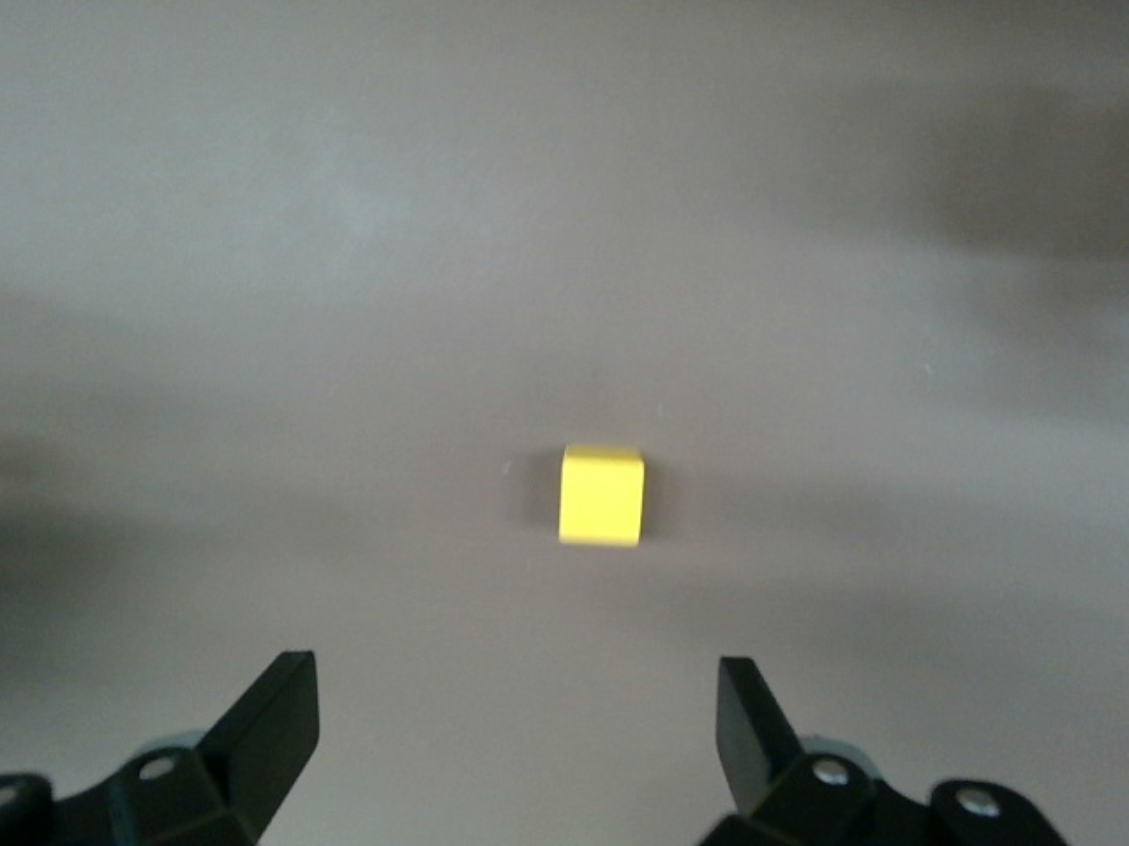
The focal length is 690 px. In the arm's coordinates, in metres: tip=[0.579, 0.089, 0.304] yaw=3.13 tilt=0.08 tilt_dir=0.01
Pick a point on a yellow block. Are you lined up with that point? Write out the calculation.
Yellow block: at (602, 476)
Going straight down, the gripper lands at: (580, 474)
Error right in the picture ≈ 0.013 m
Error up in the picture ≈ -0.002 m
Picture right, in the arm's axes = (cos(yaw), sin(yaw)) = (cos(3.13), sin(3.13)) = (-1.000, 0.012)
Picture up, in the arm's axes = (-sin(yaw), cos(yaw)) = (-0.012, -1.000)
Move = error right × picture right + error up × picture up = 0.013 × (-1.000, 0.012) + (-0.002) × (-0.012, -1.000) = (-0.013, 0.002) m
Goal = tip + move = (0.579, 0.089) + (-0.013, 0.002) = (0.566, 0.091) m
Distance to move = √((-0.013)² + 0.002²) = 0.013 m
Lined up (within 0.02 m)? 0.013 < 0.02, so yes
